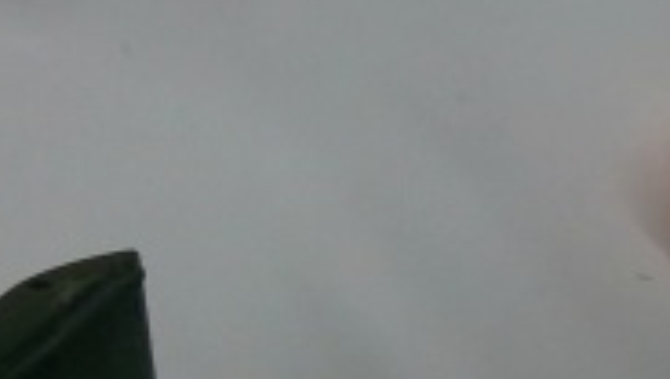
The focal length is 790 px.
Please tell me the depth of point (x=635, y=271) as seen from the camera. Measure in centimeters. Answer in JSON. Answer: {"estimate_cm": 17.4}
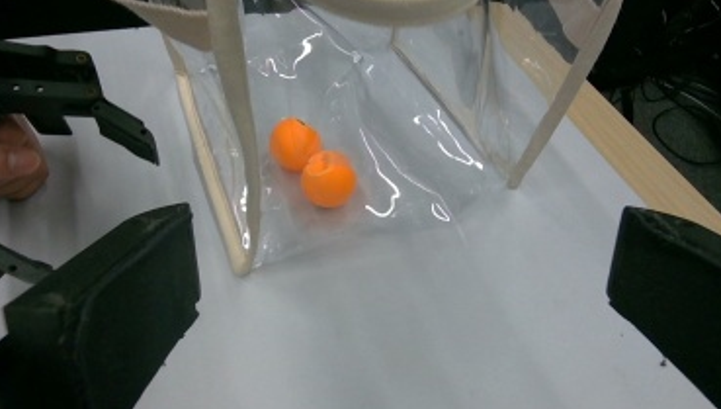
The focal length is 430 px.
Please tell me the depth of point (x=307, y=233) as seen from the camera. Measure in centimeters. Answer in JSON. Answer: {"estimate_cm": 30.7}
